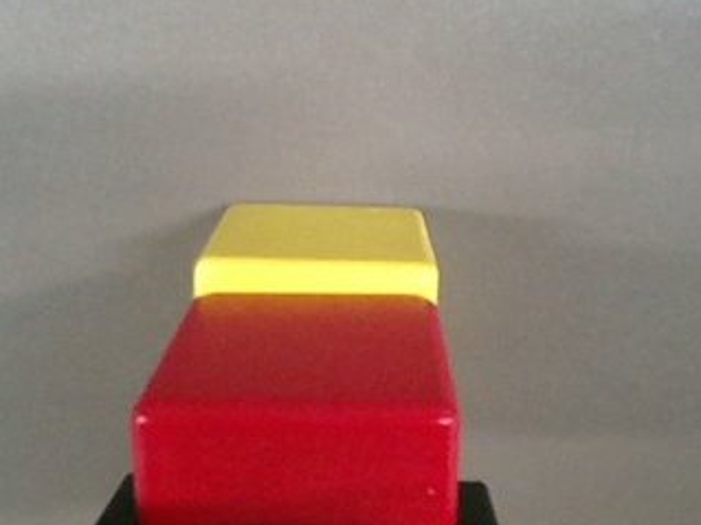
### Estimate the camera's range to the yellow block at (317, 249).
188 millimeters

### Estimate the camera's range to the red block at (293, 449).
131 millimeters

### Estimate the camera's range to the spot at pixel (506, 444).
244 millimeters

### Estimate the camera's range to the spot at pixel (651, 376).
238 millimeters

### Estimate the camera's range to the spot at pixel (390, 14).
210 millimeters

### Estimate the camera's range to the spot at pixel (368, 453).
131 millimeters

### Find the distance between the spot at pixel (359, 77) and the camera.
214 millimeters

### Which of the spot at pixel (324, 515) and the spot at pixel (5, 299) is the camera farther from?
The spot at pixel (5, 299)

